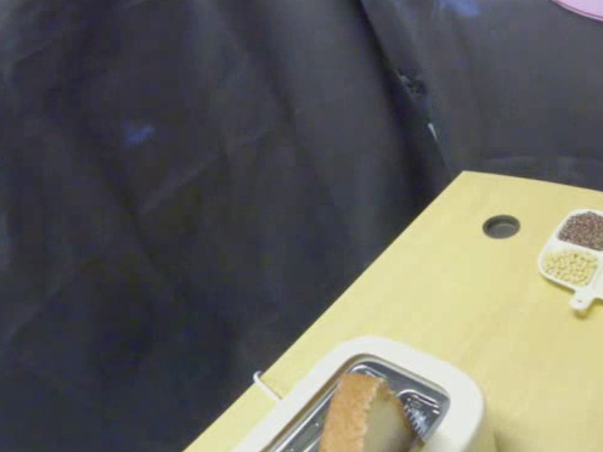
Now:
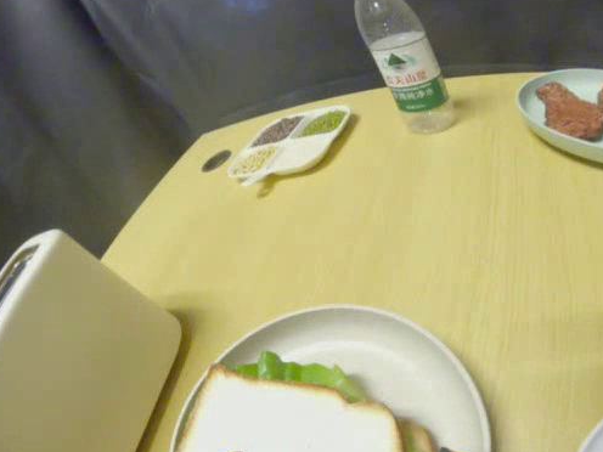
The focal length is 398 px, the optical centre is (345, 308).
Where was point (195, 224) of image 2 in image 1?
[494, 316]
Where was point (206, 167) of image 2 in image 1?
[487, 228]
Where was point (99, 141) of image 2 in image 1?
[344, 140]
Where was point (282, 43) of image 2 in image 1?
[592, 108]
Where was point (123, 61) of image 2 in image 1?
[391, 55]
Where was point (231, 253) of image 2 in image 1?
[552, 386]
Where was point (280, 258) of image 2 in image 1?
out of view
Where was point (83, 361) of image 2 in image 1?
out of view
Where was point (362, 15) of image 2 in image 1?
out of view
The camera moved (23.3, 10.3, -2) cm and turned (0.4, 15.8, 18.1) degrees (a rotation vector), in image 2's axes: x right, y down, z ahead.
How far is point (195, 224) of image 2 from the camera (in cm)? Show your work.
Same point in image 1: (494, 316)
Lens distortion: too large to triangulate
Estimated depth ≈ 47.0 cm
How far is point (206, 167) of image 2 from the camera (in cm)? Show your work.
Same point in image 1: (487, 228)
Lens distortion: too large to triangulate
Estimated depth ≈ 58.4 cm
